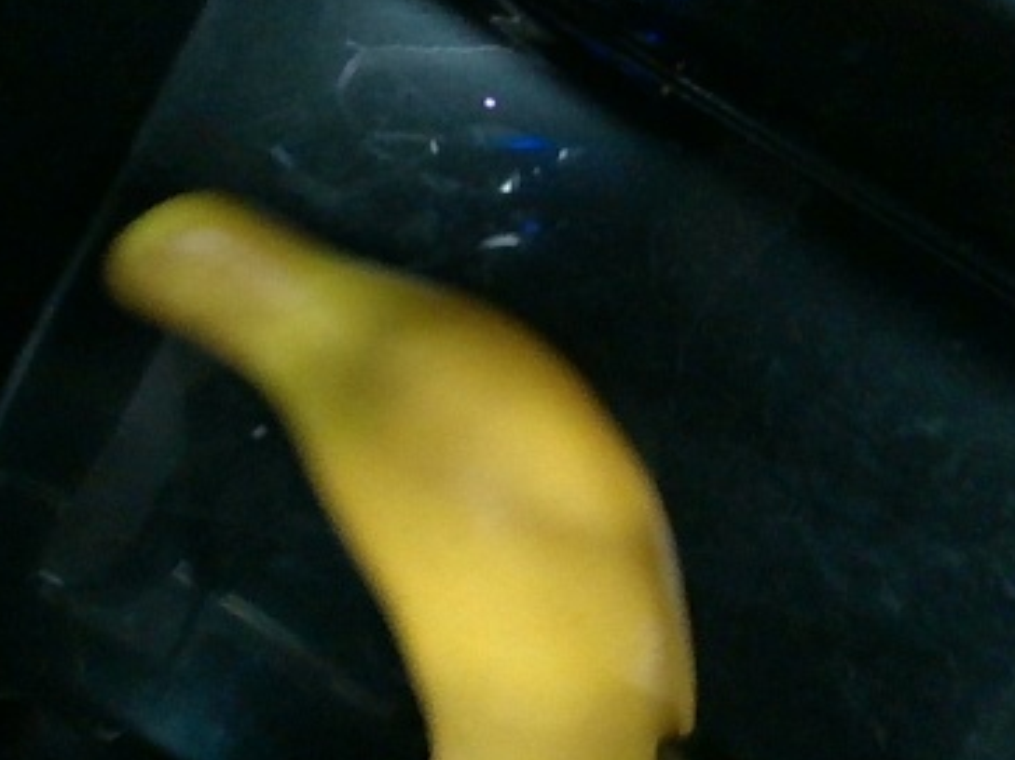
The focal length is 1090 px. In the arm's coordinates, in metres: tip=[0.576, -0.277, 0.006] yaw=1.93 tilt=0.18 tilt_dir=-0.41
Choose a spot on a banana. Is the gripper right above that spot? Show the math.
Banana: at (493, 593)
Where the gripper would land: (376, 679)
Error right in the image ≈ 0.023 m
Error up in the image ≈ 0.037 m
Image right, in the arm's axes = (cos(yaw), sin(yaw)) = (cos(1.93), sin(1.93)) = (-0.352, 0.936)
Image up, in the arm's axes = (-sin(yaw), cos(yaw)) = (-0.936, -0.352)
Move = error right × image right + error up × image up = 0.023 × (-0.352, 0.936) + 0.037 × (-0.936, -0.352) = (-0.043, 0.009) m
Goal = tip + move = (0.576, -0.277) + (-0.043, 0.009) = (0.533, -0.268) m
Distance to move = √((-0.043)² + 0.009²) = 0.044 m
Lined up (within 0.02 m)? 0.044 ≥ 0.02, so no
